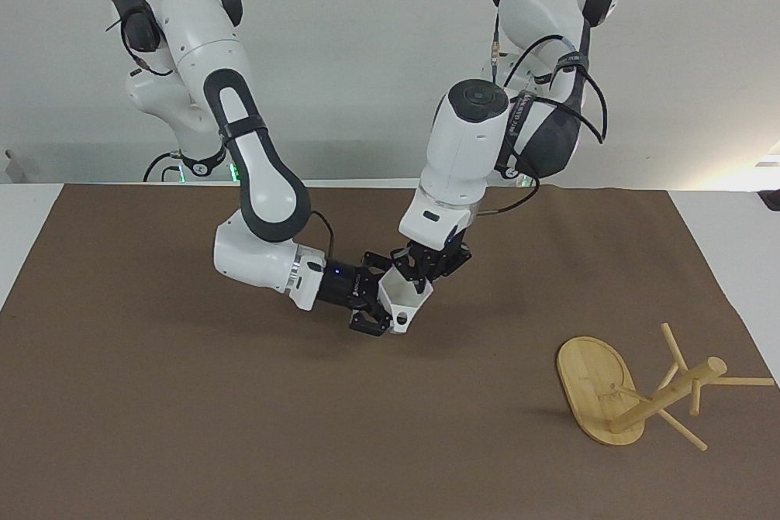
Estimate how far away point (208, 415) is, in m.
0.884
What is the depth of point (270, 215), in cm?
66.2
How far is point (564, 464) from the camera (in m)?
0.841
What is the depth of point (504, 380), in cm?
93.8
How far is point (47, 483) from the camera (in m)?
0.812
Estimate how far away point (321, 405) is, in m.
0.902
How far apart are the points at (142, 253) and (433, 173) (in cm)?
77.4
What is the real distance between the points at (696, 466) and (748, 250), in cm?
61.5
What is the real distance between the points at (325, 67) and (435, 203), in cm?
120.0
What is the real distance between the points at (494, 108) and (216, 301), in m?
0.717
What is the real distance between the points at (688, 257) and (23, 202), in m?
1.618
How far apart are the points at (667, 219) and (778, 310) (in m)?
0.304
